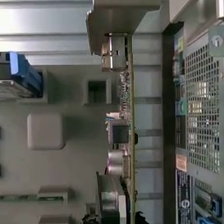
What's the z-distance of the gpu at <124, 139> from the camera? Measure in m.
Answer: About 0.147 m from the camera.
What is the true 3D distance from the gpu at <124, 139> to the surface at <187, 53>? Measure in m.
Answer: I get 0.227 m.
Find the depth of the surface at <46, 27>. Measure in m.
Answer: I'd say 0.400 m.
Estimate the distance between the camera and the surface at <171, 149>. Measure in m.
Answer: It's about 0.389 m away.
what is distance of the surface at <118, 34> to the camera
Measure in m.
Answer: Depth: 0.143 m.
camera to the surface at <218, 188> distance pls
Measure in m.
Answer: The depth is 0.266 m.
Camera-to-surface at <178, 94> range? Measure in m.
Answer: Maybe 0.379 m.
